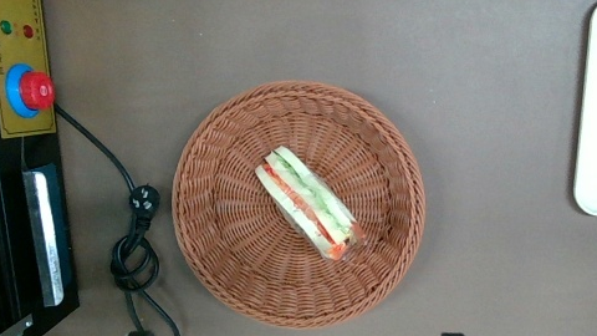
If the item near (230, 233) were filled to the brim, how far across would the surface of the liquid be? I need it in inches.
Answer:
around 10.8 in
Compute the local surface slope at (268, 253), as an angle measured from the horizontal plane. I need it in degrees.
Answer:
around 1 degree
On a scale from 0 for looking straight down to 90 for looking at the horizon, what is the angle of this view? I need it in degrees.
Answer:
around 10 degrees
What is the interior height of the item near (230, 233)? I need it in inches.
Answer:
around 1.8 in
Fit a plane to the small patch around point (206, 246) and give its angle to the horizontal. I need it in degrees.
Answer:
around 59 degrees
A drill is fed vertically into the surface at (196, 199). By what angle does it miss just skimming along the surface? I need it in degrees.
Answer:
around 31 degrees
